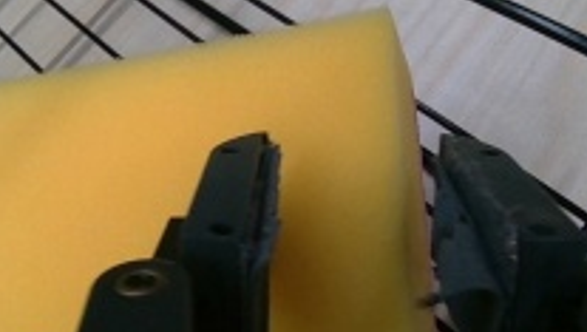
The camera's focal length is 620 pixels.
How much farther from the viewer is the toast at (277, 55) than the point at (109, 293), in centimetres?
Not visible
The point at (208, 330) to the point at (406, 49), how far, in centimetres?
~13.1 centimeters
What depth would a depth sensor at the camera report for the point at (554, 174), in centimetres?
~15.8 centimeters
